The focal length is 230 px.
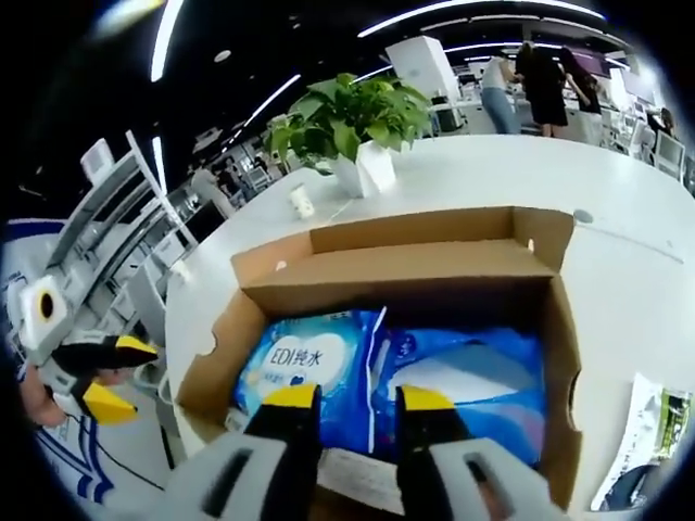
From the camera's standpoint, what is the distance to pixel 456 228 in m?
0.274

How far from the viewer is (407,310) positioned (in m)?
0.184

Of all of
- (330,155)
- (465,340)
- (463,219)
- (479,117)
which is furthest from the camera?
(479,117)

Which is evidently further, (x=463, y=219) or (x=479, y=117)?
(x=479, y=117)

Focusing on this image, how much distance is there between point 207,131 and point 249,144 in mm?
1253

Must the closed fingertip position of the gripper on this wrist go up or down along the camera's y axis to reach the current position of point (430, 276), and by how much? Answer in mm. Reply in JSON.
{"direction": "up", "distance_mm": 58}

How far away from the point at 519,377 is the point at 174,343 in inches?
27.10

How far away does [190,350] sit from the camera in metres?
0.391

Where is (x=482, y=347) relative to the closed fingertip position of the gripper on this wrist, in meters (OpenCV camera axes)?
(0.073, -0.009, 0.007)

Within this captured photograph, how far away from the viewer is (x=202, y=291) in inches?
23.27

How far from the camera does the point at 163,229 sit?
296.5cm

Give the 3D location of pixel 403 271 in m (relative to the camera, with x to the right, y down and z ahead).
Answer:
(0.038, -0.007, 0.187)

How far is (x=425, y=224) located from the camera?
0.291 m

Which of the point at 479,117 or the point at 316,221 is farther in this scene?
the point at 479,117

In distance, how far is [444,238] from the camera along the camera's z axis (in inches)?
11.27

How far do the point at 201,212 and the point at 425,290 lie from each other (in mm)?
2706

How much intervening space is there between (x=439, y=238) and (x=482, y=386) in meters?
0.215

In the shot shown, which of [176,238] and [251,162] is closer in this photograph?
[176,238]

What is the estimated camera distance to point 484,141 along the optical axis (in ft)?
2.035

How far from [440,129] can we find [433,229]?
4.466 metres

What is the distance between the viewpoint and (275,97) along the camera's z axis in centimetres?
413.4

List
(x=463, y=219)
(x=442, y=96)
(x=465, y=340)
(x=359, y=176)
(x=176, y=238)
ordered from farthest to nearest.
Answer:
(x=442, y=96) > (x=176, y=238) > (x=359, y=176) > (x=463, y=219) > (x=465, y=340)

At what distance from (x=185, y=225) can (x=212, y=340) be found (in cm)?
171.2

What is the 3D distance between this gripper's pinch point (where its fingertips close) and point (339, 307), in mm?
90

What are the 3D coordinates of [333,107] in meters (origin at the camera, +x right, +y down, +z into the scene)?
(-0.046, -0.339, 0.357)

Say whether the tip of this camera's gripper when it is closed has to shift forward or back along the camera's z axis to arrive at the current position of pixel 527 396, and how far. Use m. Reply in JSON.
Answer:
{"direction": "back", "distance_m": 0.031}

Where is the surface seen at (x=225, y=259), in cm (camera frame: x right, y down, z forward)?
(-45.6, -6.9, 69.6)
